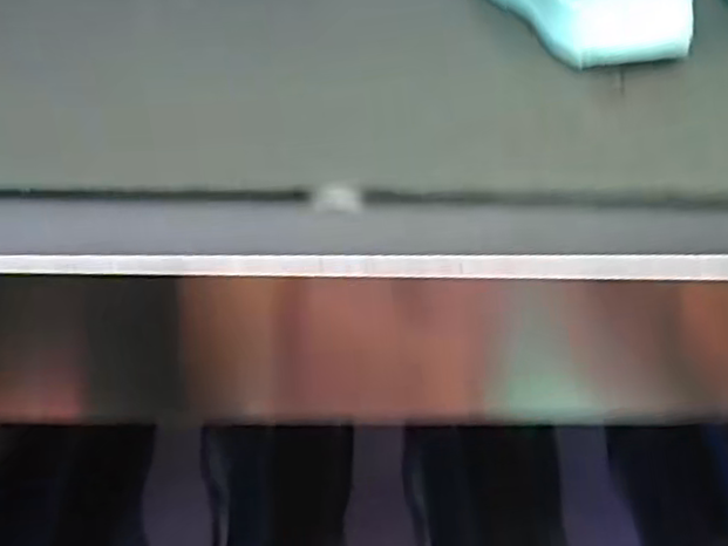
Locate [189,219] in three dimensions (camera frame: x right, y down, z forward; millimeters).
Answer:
(-76, -23, 358)

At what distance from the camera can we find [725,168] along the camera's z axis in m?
0.39

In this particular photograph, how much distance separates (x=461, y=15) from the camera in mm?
542

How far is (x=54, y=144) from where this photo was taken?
1.606ft

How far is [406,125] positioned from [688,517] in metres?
0.52

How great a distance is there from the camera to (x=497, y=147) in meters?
0.41

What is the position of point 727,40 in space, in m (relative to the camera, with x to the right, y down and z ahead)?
(0.223, -0.142, 0.501)

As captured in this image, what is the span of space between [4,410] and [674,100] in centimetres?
49.6

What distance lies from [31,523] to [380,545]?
338 mm

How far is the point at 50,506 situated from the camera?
78.4 cm

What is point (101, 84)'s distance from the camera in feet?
1.69

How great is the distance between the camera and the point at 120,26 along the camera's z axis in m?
0.54

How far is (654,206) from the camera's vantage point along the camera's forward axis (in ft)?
1.20

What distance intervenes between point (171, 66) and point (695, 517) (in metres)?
0.61

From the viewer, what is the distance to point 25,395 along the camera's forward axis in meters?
0.60

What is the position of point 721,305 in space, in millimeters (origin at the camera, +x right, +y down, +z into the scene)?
(302, 28, 681)
